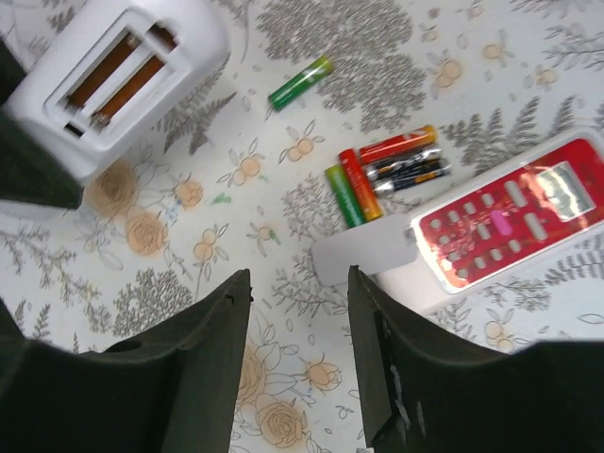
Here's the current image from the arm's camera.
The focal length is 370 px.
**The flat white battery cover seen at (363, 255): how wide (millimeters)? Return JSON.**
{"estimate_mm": 28}

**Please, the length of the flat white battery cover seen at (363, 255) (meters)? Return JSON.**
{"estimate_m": 0.060}

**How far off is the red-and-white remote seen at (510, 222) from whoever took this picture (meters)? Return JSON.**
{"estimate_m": 0.188}

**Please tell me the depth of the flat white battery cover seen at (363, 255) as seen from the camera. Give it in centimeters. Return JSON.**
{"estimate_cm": 20.4}

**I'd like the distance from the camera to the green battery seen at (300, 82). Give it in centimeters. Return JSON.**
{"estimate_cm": 22.1}

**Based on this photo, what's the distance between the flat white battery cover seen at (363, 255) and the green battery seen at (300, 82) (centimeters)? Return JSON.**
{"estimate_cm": 10.9}

